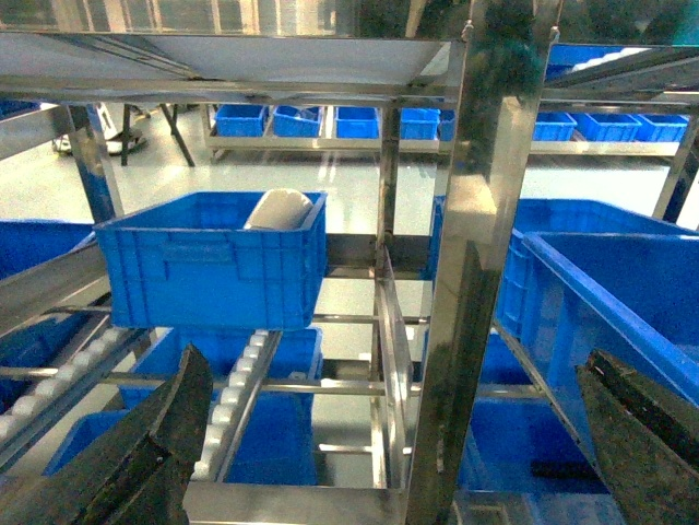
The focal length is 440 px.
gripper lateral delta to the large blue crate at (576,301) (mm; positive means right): +230
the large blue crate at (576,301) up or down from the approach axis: down
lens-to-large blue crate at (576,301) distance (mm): 482
